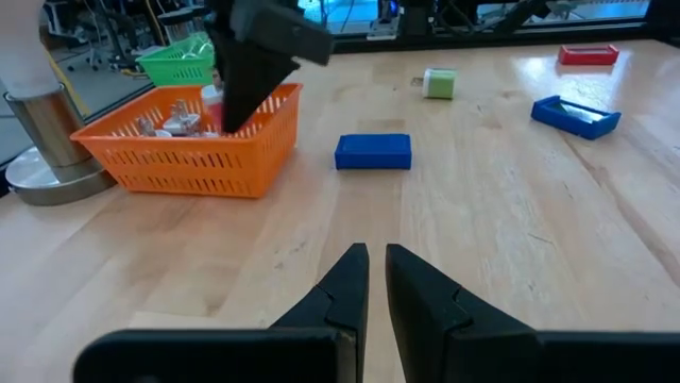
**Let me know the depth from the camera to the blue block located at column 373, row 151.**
About 27.7cm.

